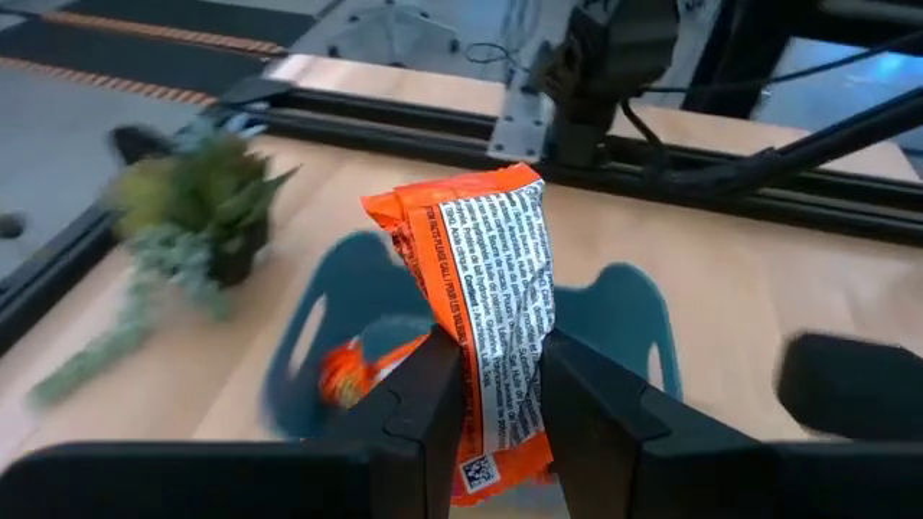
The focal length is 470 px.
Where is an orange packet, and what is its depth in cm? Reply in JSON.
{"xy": [463, 222], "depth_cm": 9.5}
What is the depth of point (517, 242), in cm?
9.9
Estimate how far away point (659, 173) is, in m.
0.438
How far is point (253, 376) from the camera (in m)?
0.315
